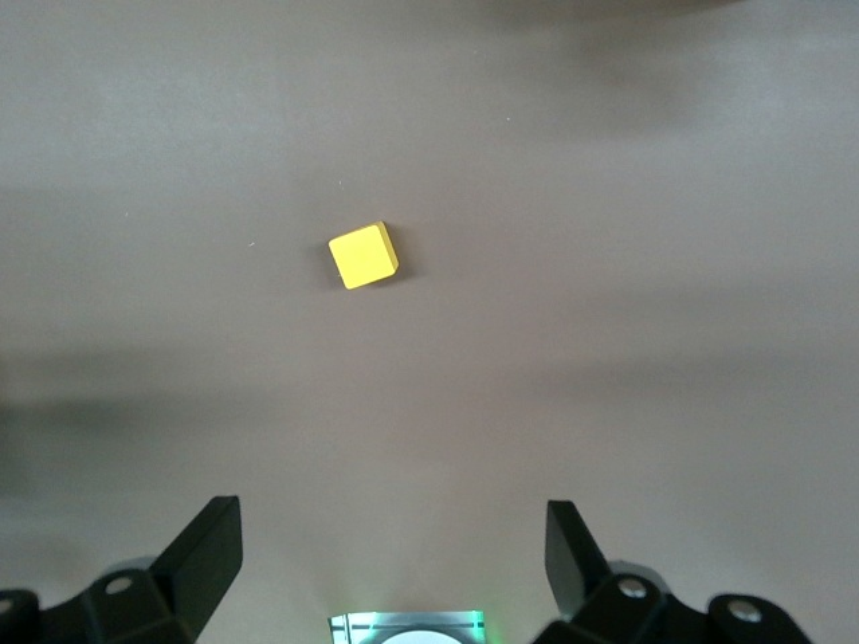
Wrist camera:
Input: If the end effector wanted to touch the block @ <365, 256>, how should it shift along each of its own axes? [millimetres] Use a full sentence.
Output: To land the fingertips on the block @ <365, 256>, translate the gripper 49 mm to the left, 84 mm up and 336 mm forward.
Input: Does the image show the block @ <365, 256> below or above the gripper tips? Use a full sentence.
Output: In the image, the block @ <365, 256> is above the gripper tips.
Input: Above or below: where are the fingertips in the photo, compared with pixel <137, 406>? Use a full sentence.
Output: In the photo, the fingertips are below pixel <137, 406>.
